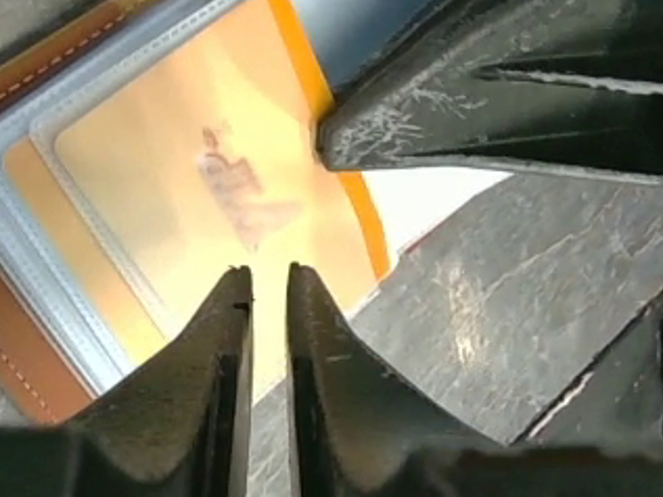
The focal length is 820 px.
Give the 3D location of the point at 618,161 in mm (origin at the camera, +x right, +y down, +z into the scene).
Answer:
(63, -19, 185)

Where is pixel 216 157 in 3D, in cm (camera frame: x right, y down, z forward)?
(-2.3, -1.8, 16.3)

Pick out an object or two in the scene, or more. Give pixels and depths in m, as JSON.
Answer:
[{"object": "credit card", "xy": [193, 161], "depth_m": 0.160}]

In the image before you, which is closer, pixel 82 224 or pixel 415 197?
pixel 82 224

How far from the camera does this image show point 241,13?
156mm

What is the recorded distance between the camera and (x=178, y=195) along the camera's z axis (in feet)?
0.527

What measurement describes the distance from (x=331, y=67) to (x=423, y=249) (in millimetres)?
83

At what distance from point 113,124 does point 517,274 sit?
0.574 feet

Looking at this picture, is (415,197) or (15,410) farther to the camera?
(415,197)

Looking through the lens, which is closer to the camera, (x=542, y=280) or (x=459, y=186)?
(x=459, y=186)

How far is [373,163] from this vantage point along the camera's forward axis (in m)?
0.178

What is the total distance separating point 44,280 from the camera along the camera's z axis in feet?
0.492

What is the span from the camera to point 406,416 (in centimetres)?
8.4

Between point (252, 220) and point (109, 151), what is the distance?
3.7cm

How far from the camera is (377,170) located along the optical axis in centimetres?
19.3

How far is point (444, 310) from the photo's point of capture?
26.2 centimetres

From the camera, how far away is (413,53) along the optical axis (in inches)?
6.48

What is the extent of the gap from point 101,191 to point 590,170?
10.5 cm
